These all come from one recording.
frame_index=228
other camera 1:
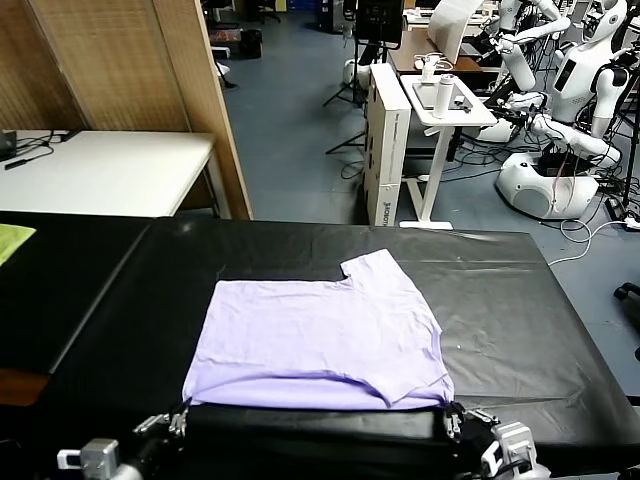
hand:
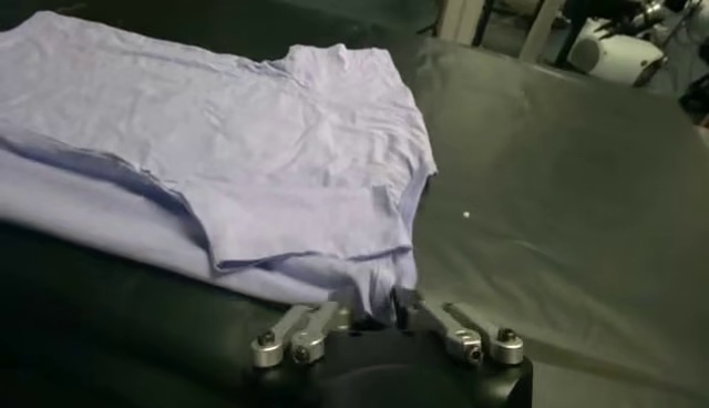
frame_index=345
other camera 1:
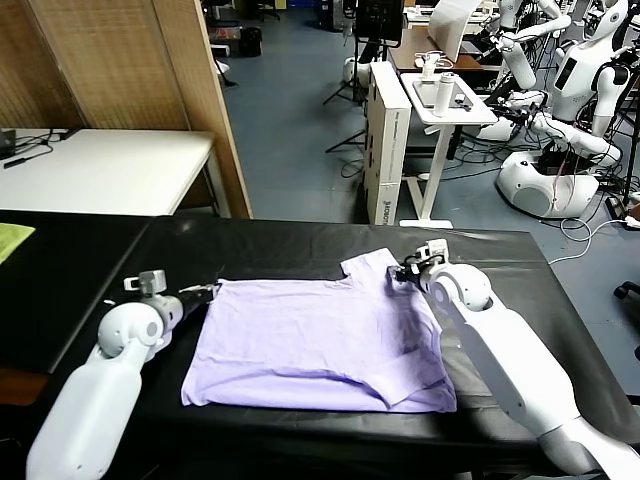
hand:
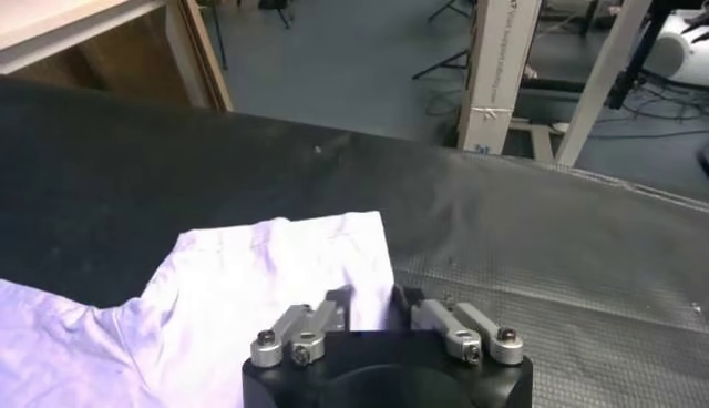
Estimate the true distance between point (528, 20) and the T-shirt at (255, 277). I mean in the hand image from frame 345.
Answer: 88.8 cm.
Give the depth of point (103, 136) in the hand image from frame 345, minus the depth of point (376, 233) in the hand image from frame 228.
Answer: 7.3 cm.
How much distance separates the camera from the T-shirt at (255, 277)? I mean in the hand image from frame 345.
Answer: 25.7 cm.
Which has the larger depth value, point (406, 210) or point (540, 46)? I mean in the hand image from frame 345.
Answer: Point (540, 46).
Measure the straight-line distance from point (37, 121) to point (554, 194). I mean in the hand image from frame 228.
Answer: 53.6 cm.
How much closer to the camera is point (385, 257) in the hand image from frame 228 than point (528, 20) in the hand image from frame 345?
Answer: 54.6 cm.
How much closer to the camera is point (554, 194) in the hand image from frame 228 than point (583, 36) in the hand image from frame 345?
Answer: 212.9 cm.
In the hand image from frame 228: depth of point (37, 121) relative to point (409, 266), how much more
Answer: 7.7 cm.
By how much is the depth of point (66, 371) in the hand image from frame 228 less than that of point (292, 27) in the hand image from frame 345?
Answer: 262.2 cm.
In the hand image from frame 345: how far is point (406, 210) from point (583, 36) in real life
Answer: 297.9 cm.
